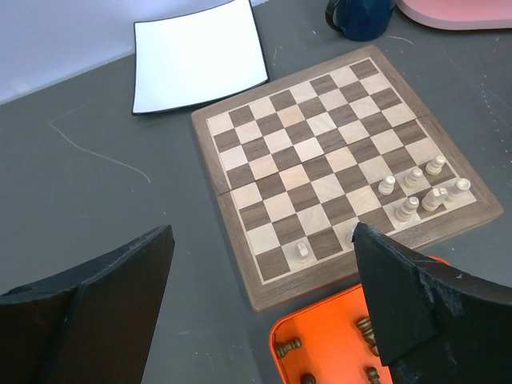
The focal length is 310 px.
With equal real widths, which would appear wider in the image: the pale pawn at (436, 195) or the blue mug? the pale pawn
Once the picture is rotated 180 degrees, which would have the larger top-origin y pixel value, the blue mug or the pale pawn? the blue mug
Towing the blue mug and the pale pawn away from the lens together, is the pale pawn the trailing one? yes
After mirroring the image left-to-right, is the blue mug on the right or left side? left
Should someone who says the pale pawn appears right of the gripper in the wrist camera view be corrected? no
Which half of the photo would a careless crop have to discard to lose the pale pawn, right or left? right
